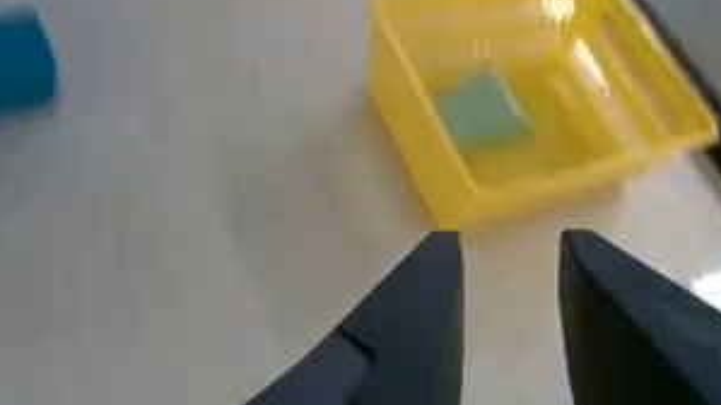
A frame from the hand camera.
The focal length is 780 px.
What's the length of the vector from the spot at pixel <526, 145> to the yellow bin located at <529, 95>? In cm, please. 3.5 cm.
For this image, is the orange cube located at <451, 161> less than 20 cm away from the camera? Orange cube not visible.
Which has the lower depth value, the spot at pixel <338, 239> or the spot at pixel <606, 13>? The spot at pixel <338, 239>.
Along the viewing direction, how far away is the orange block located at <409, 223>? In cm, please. Not in frame.
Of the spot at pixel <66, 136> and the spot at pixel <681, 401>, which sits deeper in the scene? The spot at pixel <66, 136>.
